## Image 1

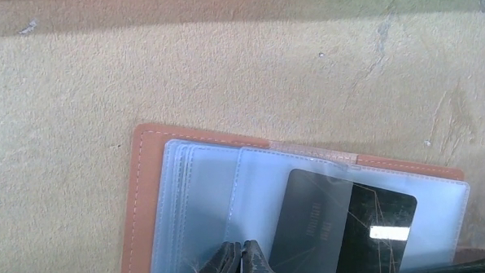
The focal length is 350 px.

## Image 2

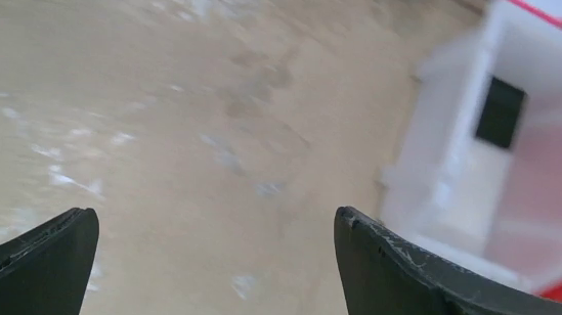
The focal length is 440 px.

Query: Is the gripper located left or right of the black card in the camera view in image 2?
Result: left
